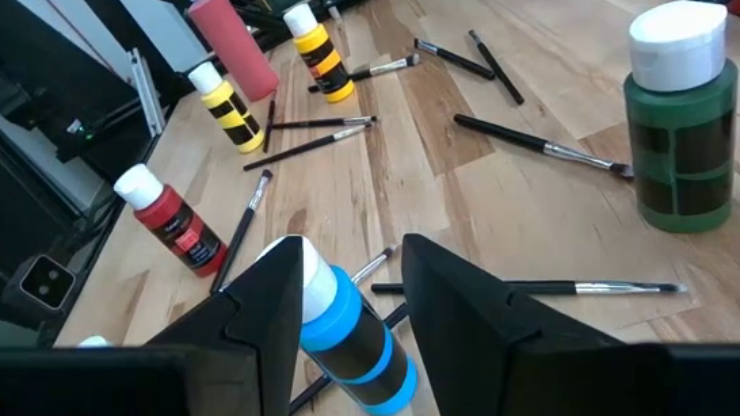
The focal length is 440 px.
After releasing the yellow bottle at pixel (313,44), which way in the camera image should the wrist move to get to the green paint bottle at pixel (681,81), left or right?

Right

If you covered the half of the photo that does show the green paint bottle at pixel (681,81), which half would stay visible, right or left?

Left

